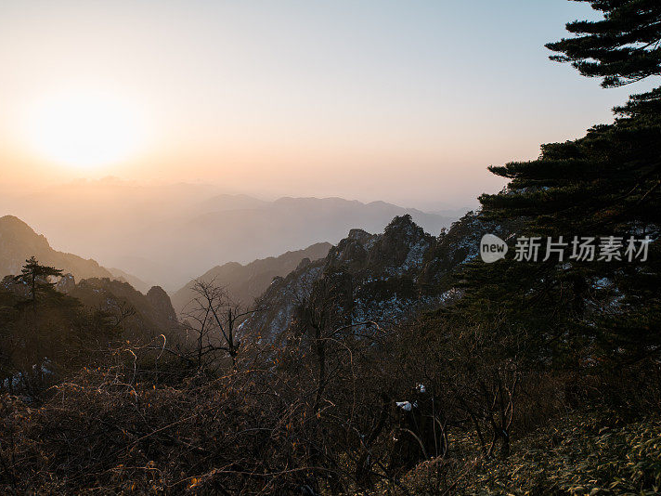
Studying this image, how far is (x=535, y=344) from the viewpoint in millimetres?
11253

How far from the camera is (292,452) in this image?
5.13 meters

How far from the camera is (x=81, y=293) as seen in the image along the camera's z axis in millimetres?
56403

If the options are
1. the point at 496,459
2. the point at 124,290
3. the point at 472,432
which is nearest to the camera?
the point at 496,459

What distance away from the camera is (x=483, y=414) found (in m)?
11.2

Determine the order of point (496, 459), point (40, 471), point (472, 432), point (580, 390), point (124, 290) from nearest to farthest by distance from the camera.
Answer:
1. point (40, 471)
2. point (496, 459)
3. point (580, 390)
4. point (472, 432)
5. point (124, 290)

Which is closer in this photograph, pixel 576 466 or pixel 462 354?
pixel 576 466

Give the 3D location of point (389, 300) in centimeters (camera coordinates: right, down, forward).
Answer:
(807, 727, 4855)

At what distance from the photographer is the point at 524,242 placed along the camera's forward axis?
10083mm

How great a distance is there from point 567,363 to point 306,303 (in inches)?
387

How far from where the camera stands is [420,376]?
12.5 metres

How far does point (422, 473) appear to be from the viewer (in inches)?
226

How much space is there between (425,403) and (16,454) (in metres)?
8.92

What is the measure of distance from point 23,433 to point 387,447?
29.1 ft

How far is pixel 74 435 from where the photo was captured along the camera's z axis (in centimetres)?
488

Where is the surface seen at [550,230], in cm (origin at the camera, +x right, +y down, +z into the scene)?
(556, -43, 913)

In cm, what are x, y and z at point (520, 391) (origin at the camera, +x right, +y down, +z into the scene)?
(721, 547, 1363)

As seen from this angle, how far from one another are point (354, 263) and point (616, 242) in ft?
216

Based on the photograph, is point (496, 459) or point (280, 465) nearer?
point (280, 465)

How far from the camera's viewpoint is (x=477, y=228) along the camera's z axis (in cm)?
5333

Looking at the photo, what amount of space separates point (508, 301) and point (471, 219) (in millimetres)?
47083

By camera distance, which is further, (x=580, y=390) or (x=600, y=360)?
(x=580, y=390)

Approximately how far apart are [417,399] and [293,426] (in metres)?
5.50
